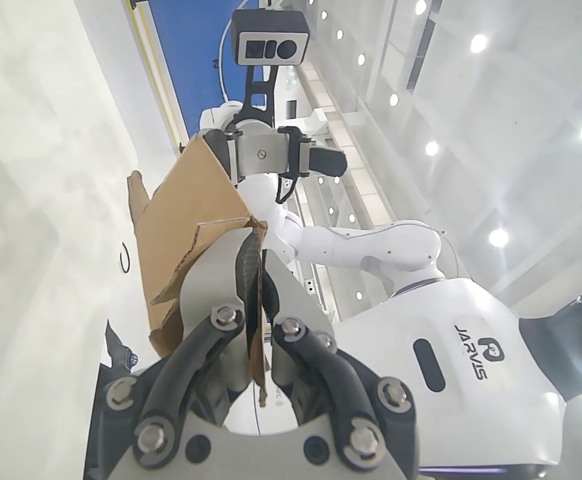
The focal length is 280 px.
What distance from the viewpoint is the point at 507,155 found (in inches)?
142.37

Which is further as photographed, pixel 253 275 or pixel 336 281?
pixel 336 281

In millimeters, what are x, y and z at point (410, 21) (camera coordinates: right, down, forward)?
(1844, -3358, 4448)

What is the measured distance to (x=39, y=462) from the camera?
0.674 feet

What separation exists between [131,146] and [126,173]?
76 millimetres

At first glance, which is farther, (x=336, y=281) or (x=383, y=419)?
(x=336, y=281)

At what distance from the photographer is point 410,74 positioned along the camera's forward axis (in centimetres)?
478.2

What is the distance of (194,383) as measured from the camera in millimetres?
68

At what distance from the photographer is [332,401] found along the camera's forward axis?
0.07m

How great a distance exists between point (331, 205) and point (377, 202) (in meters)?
1.03

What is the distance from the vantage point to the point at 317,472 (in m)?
0.05

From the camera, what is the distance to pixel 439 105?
14.385ft

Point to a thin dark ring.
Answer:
[124, 259]

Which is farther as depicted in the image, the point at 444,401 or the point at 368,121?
the point at 368,121

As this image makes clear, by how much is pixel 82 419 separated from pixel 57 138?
33.7 cm

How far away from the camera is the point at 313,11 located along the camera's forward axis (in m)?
6.44

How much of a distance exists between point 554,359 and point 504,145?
4.11 m

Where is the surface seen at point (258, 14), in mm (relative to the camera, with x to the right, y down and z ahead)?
(-27, -194, 239)
